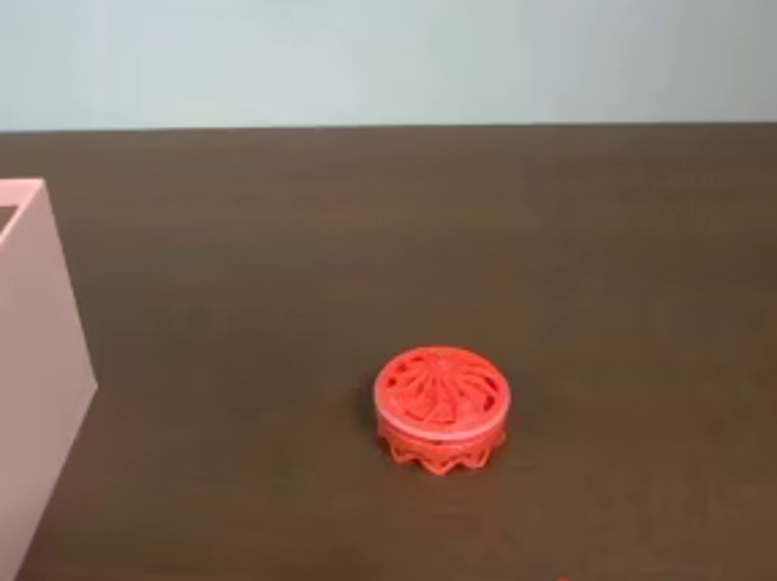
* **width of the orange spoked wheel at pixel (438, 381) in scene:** 1.9 inches.
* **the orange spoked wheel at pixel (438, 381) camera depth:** 13.7 inches.
